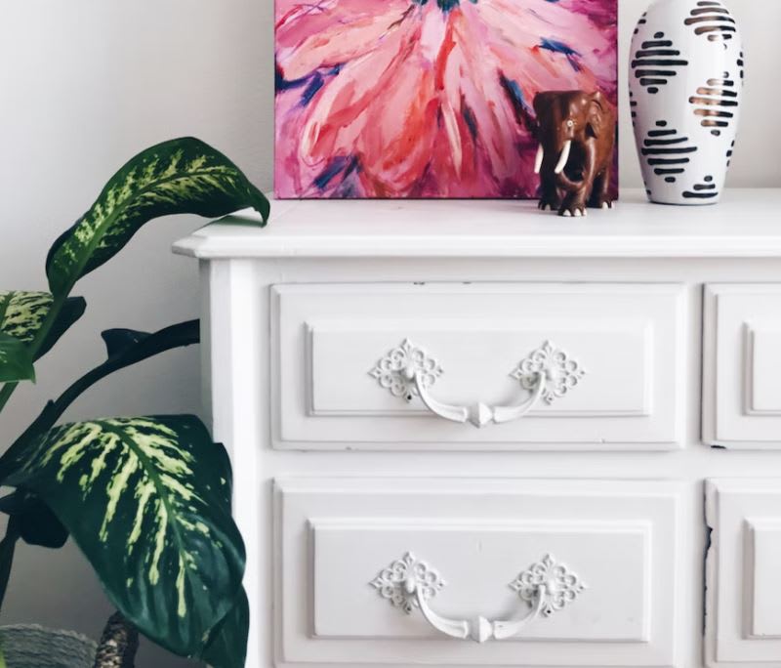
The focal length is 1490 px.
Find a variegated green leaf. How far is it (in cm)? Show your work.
Position in the image: (149, 200)
Edges: (46, 261), (229, 161)
Size in pixels = √((229 - 46)² + (261 - 161)²) = 209 px
Physical size ≈ 21.2 cm
Depth = focal length · physical size / size in pixels = 1490 · 21.2 / 209 = 151.1 cm
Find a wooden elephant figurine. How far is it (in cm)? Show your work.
Position in the image: (574, 150)
Edges: (573, 91), (576, 215)
Size in pixels = √((576 - 573)² + (215 - 91)²) = 124 px
Physical size ≈ 13.6 cm
Depth = focal length · physical size / size in pixels = 1490 · 13.6 / 124 = 163.4 cm
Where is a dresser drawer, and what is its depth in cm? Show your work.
Position in the image: (477, 365)
Edges: (275, 365), (679, 365)
Size in pixels = 679 - 275 = 404 px
Physical size ≈ 39.8 cm
Depth = focal length · physical size / size in pixels = 1490 · 39.8 / 404 = 146.8 cm
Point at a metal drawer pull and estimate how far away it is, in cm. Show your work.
Position in the image: (527, 585)
Edges: (369, 583), (576, 597)
Size in pixels = √((576 - 369)² + (597 - 583)²) = 207 px
Physical size ≈ 20.5 cm
Depth = focal length · physical size / size in pixels = 1490 · 20.5 / 207 = 147.6 cm
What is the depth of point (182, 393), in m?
2.043
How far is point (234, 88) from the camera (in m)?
1.981
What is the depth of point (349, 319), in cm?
147.0
